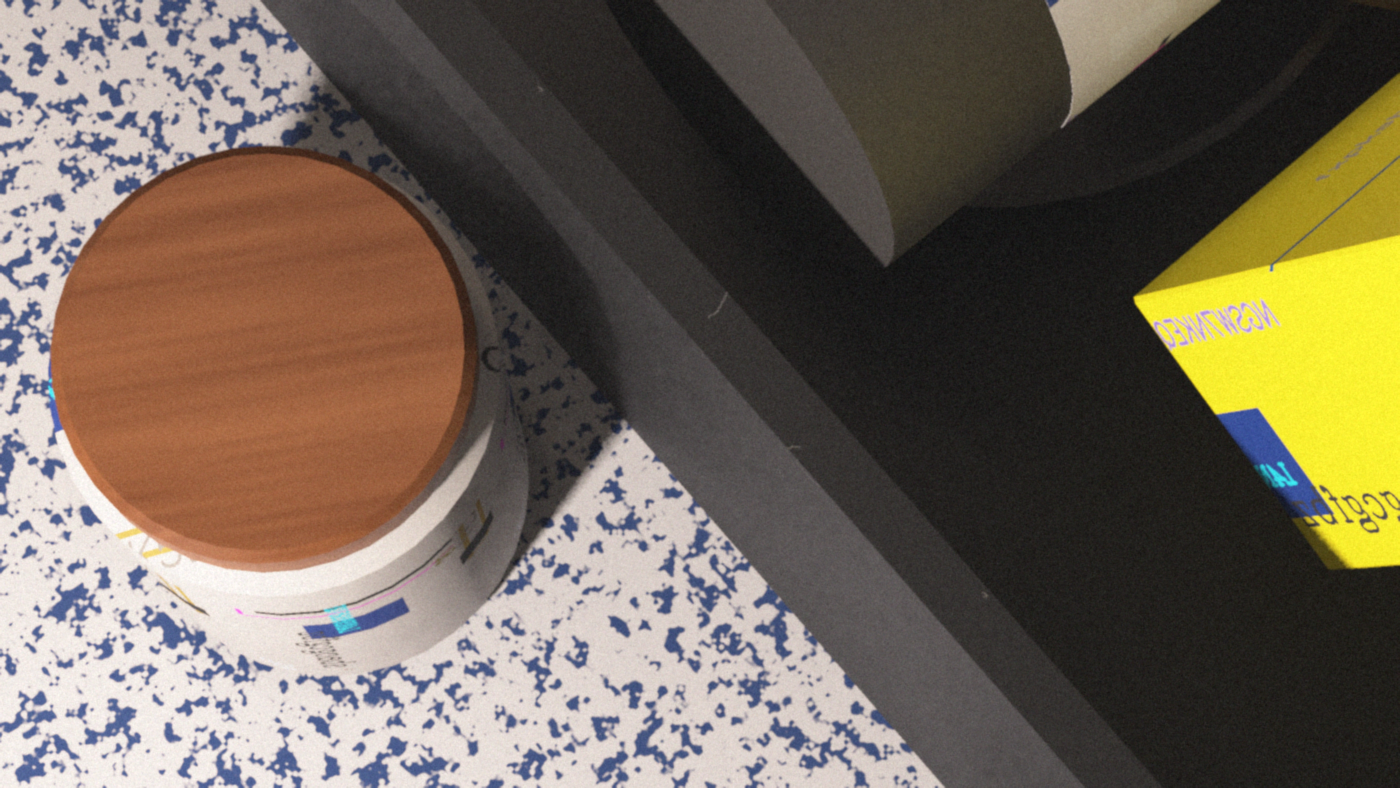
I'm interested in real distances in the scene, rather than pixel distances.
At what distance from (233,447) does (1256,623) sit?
9.46 inches

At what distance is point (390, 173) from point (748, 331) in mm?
197

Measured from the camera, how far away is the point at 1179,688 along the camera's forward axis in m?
0.85

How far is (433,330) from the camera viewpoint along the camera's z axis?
72.1cm

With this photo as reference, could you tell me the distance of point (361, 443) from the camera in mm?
718

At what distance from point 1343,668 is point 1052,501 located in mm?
68

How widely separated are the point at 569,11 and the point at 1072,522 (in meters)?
0.15

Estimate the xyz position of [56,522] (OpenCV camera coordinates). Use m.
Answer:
(-0.133, 0.027, 0.861)

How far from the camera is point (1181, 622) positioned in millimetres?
854

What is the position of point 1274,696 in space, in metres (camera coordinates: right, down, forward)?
(0.117, 0.062, 0.851)

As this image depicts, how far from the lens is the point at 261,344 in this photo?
2.365ft

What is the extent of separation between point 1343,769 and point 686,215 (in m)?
0.18

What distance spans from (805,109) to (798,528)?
0.315 feet

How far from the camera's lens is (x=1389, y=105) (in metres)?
0.72

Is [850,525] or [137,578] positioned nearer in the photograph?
[850,525]

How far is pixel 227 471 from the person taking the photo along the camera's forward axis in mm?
717

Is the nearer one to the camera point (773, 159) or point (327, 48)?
point (773, 159)

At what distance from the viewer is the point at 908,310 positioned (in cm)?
86.6

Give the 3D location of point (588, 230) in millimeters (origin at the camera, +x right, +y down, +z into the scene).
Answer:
(-19, -28, 707)

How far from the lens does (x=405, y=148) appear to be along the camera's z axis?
85.0 centimetres
